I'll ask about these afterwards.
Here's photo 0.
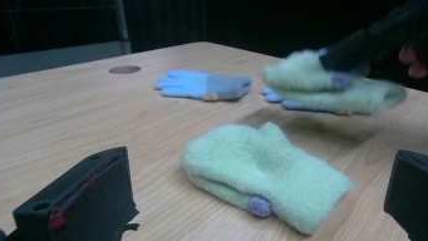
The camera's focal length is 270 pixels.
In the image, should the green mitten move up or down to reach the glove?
up
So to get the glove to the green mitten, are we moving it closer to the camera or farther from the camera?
closer
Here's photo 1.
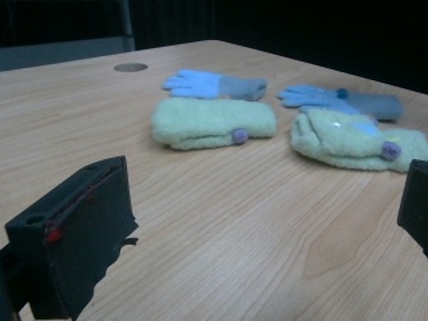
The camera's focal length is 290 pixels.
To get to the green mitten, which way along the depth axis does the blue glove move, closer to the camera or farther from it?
closer
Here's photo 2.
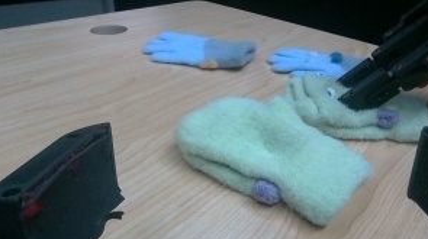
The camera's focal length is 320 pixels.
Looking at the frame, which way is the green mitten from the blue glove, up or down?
down
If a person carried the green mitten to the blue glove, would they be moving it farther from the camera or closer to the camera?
farther
